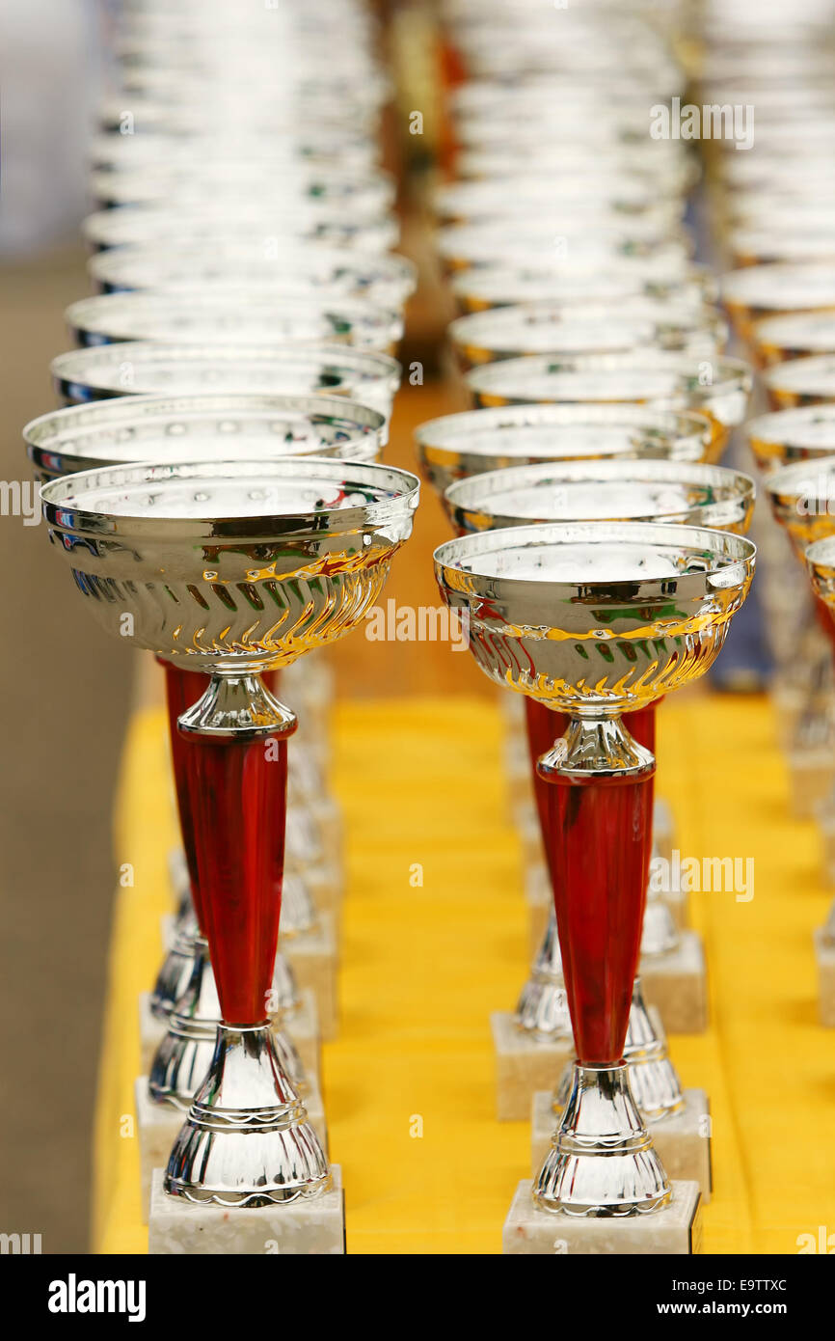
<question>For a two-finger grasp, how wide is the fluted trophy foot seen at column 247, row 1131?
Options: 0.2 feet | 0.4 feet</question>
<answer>0.2 feet</answer>
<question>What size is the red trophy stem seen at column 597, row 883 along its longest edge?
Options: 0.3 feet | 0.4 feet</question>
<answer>0.4 feet</answer>
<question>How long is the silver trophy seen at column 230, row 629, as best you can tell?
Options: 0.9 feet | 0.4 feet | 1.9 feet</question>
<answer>0.9 feet</answer>
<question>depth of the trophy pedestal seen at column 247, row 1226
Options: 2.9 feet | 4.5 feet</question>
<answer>4.5 feet</answer>
